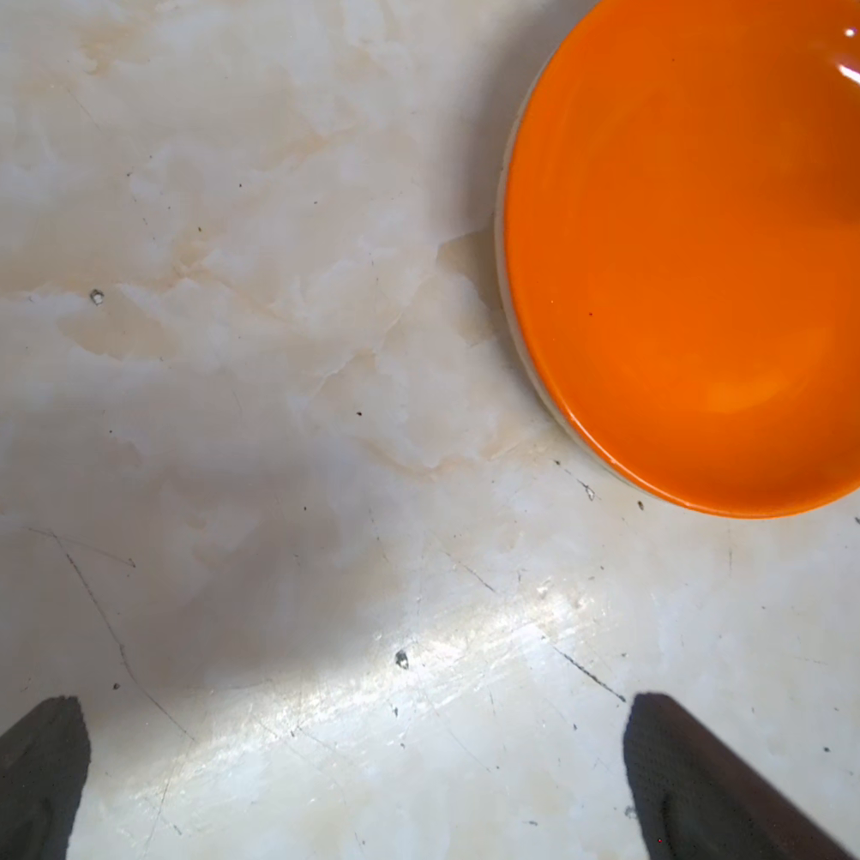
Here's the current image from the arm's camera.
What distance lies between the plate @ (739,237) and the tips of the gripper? 192 millimetres.
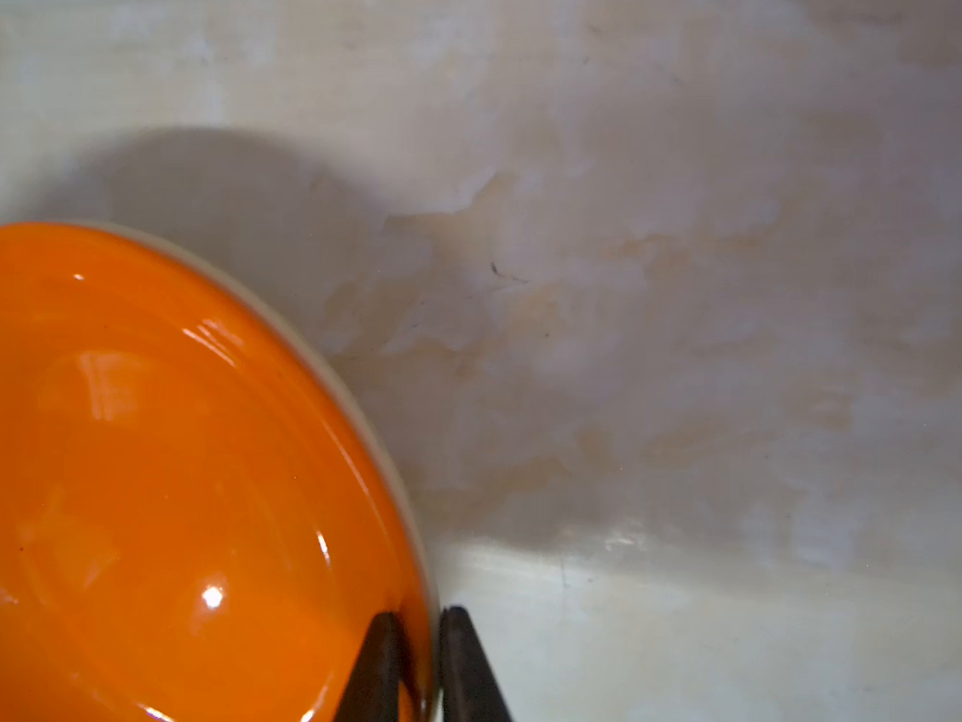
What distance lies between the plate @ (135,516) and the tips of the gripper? 75 millimetres.
